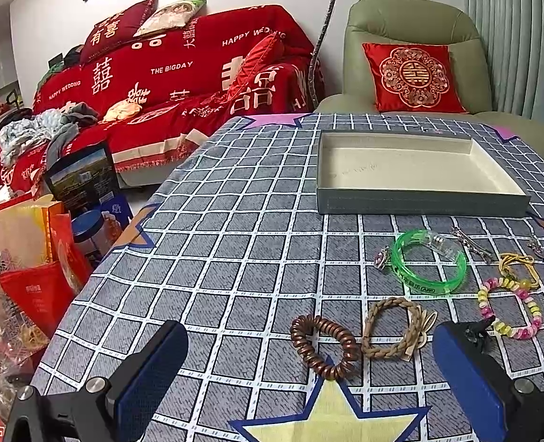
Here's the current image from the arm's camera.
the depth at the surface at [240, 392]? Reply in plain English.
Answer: 18.3 centimetres, roughly.
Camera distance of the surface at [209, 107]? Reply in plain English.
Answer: The depth is 121.8 centimetres.
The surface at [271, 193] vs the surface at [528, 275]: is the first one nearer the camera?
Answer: No.
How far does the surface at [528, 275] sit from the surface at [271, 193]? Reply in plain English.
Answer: Around 33.3 centimetres.
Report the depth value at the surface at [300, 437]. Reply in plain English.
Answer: Estimated at 15.1 centimetres.
